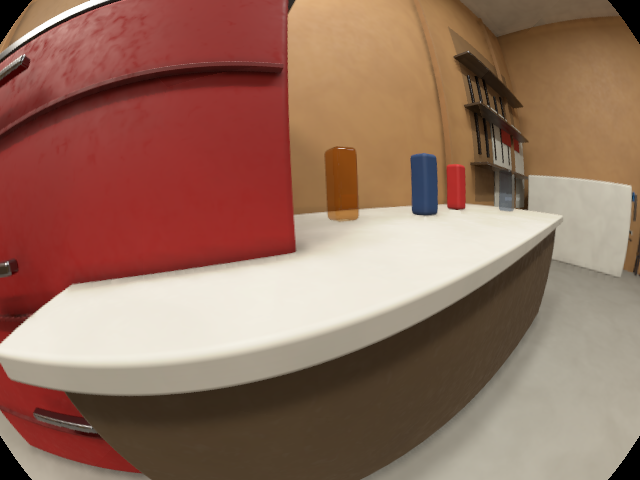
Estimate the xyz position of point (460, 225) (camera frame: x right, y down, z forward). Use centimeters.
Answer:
(47.0, -4.8, 65.5)

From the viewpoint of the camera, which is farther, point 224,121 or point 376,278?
point 224,121

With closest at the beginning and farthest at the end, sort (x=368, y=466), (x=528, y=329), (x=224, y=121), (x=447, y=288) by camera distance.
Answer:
(x=447, y=288), (x=224, y=121), (x=368, y=466), (x=528, y=329)

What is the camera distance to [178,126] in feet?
0.99

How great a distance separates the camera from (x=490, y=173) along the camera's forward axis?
2.15m

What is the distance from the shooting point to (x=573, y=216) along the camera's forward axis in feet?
5.63

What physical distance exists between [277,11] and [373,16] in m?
1.71

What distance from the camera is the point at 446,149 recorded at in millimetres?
1661

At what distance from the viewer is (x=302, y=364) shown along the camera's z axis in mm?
186

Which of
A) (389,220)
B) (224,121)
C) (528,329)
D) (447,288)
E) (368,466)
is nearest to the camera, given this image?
(447,288)

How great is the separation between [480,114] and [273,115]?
2.74 meters

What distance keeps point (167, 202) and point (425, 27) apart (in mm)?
2651

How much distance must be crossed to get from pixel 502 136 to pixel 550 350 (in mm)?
2789

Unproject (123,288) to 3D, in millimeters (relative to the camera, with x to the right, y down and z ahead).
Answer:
(-309, 76, 255)

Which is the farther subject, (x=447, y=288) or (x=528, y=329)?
(x=528, y=329)

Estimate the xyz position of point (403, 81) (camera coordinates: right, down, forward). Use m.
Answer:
(0.665, -1.262, 1.406)

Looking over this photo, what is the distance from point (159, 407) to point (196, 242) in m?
0.27

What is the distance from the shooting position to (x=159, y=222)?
31.9 centimetres

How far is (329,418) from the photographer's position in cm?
29.0

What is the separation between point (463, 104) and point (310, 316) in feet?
8.77

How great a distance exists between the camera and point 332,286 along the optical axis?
27.1cm

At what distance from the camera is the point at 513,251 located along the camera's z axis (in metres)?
0.37

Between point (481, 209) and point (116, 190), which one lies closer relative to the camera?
point (116, 190)
